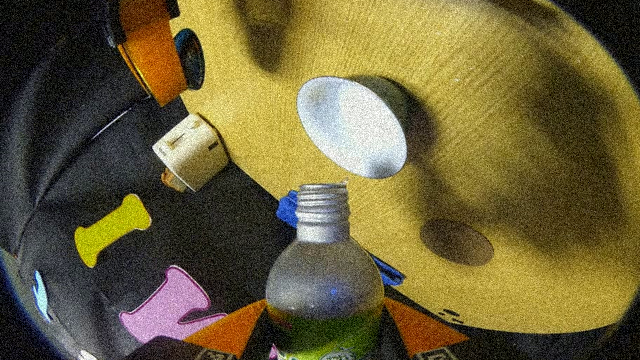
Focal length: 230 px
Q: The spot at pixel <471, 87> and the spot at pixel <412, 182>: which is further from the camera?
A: The spot at pixel <412, 182>
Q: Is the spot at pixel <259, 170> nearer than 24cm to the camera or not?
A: No
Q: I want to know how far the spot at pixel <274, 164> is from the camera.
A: ~40.7cm
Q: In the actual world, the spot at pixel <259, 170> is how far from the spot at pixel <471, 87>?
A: ~43.5cm
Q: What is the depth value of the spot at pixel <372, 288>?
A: ~9.1cm
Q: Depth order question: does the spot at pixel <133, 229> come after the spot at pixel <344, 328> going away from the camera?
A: Yes
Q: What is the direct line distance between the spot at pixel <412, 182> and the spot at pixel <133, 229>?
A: ~61.6cm
